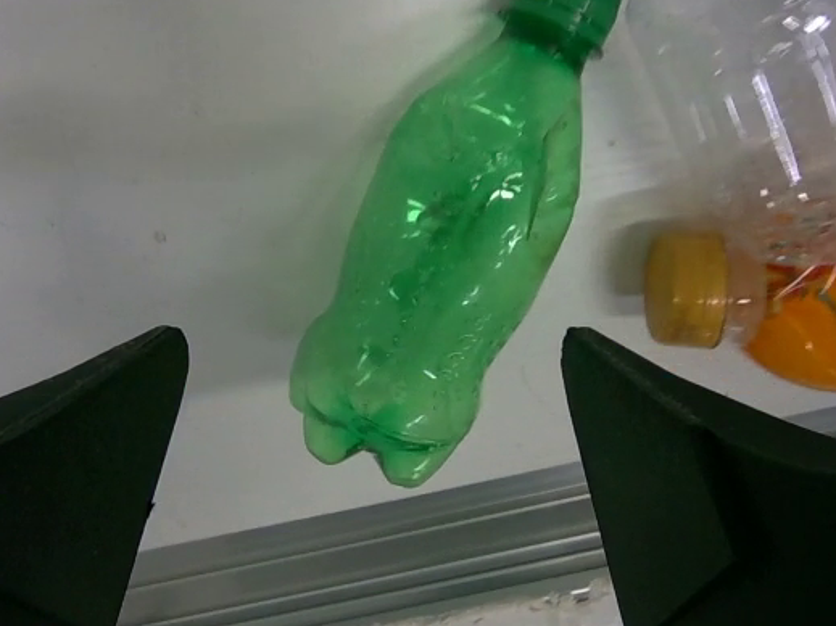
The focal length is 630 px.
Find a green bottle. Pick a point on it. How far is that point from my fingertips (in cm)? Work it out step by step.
Where the fingertips would meet: at (372, 340), depth ≈ 14.9 cm
Green bottle: at (463, 221), depth ≈ 17.7 cm
Ahead = object depth - fingertip depth = 17.7 - 14.9 = 2.8 cm
Right of the fingertips ≈ 2.4 cm
Down from the fingertips ≈ -3.0 cm
Total distance = √(ahead² + right² + down²) = √(2.8² + 2.4² + (-3.0)²) = 4.8 cm
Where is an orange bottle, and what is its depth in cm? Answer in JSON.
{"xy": [828, 325], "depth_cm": 18.9}
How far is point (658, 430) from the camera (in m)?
0.096
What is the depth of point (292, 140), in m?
0.200
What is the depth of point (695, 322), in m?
0.203
